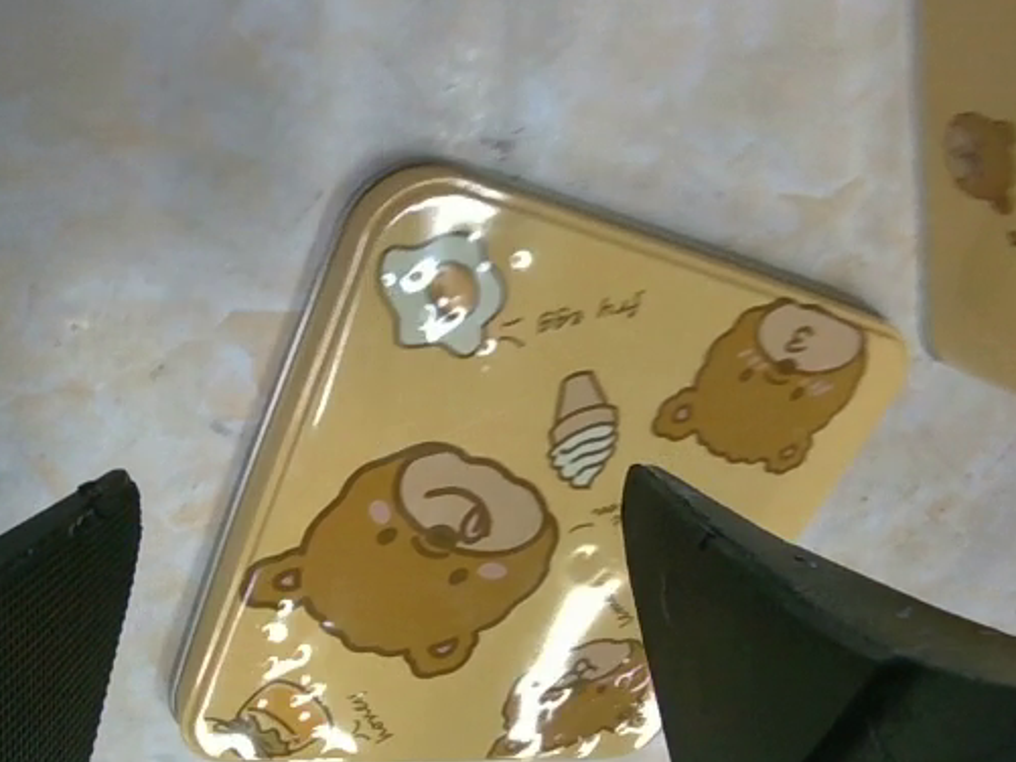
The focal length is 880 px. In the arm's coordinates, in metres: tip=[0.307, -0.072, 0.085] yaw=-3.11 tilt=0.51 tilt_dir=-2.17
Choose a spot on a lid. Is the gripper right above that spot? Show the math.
Lid: pixel (522, 497)
Going straight down, the gripper lands at: (294, 340)
Error right in the picture ≈ 0.061 m
Error up in the picture ≈ -0.054 m
Picture right, in the arm's axes = (cos(yaw), sin(yaw)) = (cos(-3.11), sin(-3.11)) = (-1.000, -0.032)
Picture up, in the arm's axes = (-sin(yaw), cos(yaw)) = (0.032, -1.000)
Move = error right * picture right + error up * picture up = 0.061 * (-1.000, -0.032) + (-0.054) * (0.032, -1.000) = (-0.063, 0.052) m
Goal = tip + move = (0.307, -0.072) + (-0.063, 0.052) = (0.244, -0.020) m
Distance to move = sqrt((-0.063)^2 + 0.052^2) = 0.082 m
Lined up (within 0.02 m)? 0.082 >= 0.02, so no
